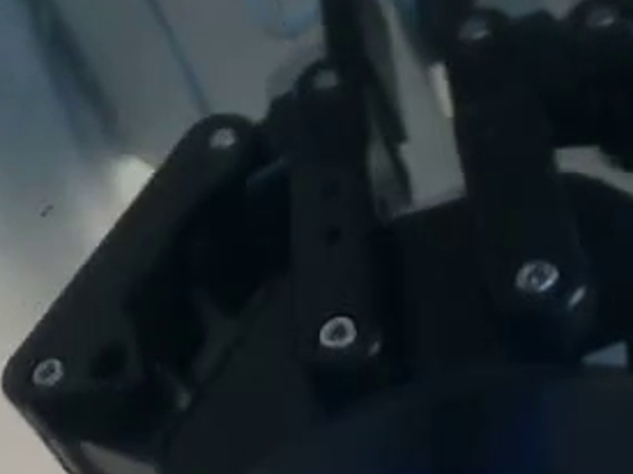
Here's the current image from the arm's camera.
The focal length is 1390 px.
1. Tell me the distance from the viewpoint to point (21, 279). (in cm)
55.0
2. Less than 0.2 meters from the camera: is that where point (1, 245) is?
No
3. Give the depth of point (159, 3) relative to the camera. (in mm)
424
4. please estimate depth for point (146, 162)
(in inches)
21.7
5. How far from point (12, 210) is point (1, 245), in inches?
0.6
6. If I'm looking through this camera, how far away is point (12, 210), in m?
0.536
